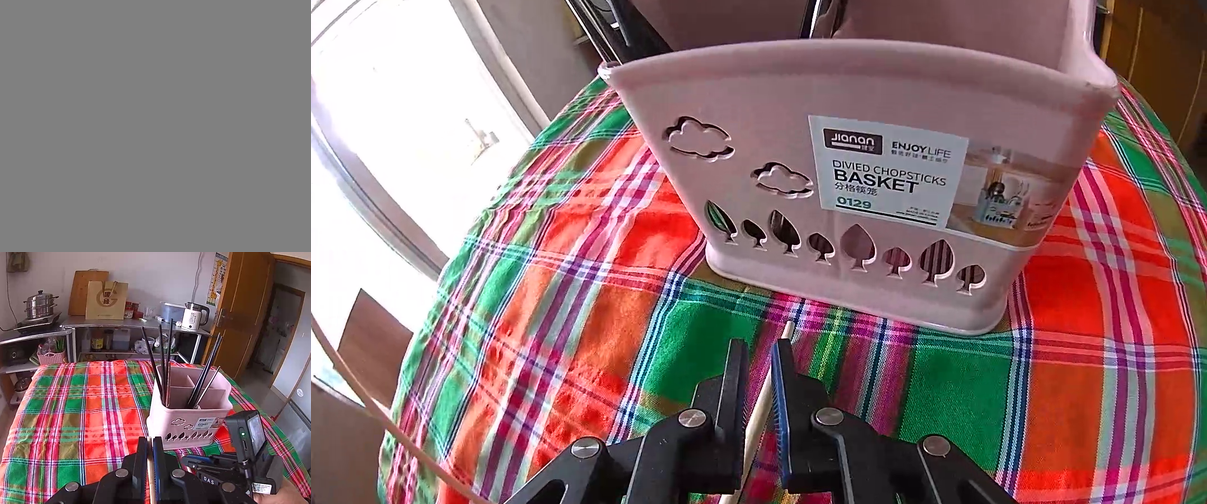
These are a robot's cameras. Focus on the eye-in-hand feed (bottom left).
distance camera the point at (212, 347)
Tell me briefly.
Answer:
Roughly 1.45 metres.
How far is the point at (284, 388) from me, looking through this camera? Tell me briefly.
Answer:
Maybe 2.21 metres.
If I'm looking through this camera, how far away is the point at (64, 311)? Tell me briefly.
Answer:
Around 1.24 metres.
